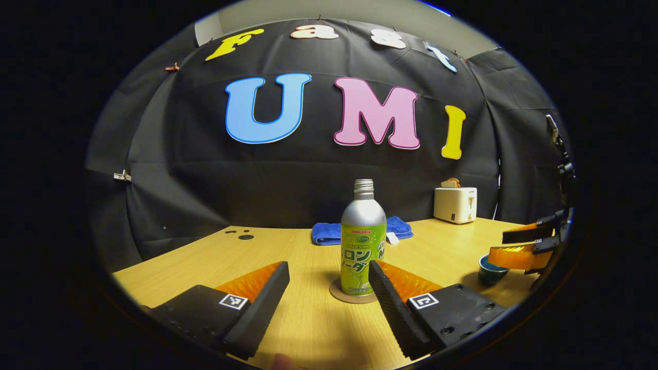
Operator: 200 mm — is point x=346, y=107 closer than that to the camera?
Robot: nope
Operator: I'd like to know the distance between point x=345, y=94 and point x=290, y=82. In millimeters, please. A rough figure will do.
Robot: 198 mm
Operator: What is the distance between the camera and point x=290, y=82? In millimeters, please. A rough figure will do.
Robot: 449 mm
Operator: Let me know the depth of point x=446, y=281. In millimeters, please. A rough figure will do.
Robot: 180 mm
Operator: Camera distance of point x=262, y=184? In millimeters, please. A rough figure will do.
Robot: 526 mm
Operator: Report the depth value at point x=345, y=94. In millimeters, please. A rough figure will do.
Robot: 475 mm
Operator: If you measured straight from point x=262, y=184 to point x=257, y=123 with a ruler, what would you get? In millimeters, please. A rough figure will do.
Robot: 238 mm
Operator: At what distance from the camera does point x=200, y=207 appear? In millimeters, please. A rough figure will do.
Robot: 493 mm
